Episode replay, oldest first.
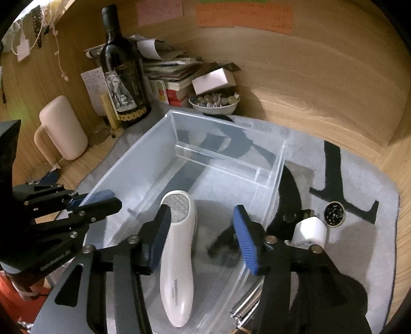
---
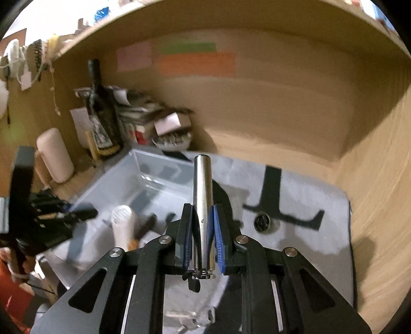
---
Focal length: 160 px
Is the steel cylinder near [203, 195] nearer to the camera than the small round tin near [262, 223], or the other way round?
steel cylinder
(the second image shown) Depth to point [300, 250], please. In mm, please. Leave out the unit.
202
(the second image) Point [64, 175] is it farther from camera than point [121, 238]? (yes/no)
Yes
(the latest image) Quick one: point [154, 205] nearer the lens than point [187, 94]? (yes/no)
Yes
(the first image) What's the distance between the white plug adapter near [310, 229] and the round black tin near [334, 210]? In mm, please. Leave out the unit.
69
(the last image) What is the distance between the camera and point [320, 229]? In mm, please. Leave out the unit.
228
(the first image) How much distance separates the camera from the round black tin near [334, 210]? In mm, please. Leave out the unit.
158
